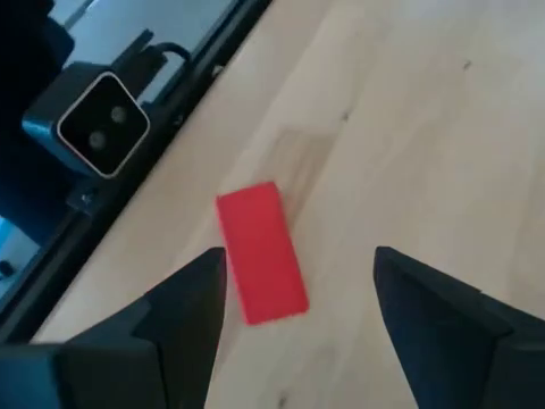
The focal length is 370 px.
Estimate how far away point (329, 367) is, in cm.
14.8
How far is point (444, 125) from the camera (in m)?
0.192
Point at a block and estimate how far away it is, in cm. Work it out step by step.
Location: (263, 267)
Edge pixels: (243, 188), (277, 319)
Size in the image = sqrt((277 - 243)**2 + (319 - 188)**2) = 135 px
True size ~ 6.0 cm
Distance = focal length * true size / size in the image = 370 * 6.0 / 135 = 16.4 cm
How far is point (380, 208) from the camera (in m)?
0.177
